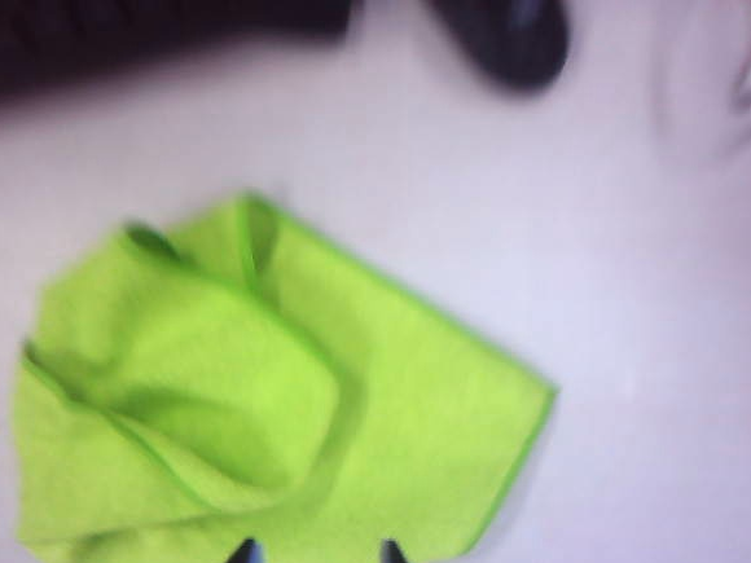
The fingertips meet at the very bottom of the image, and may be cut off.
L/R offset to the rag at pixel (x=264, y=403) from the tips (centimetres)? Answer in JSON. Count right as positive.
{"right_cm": -4.2}
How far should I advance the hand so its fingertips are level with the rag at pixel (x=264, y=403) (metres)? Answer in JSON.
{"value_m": 0.143}
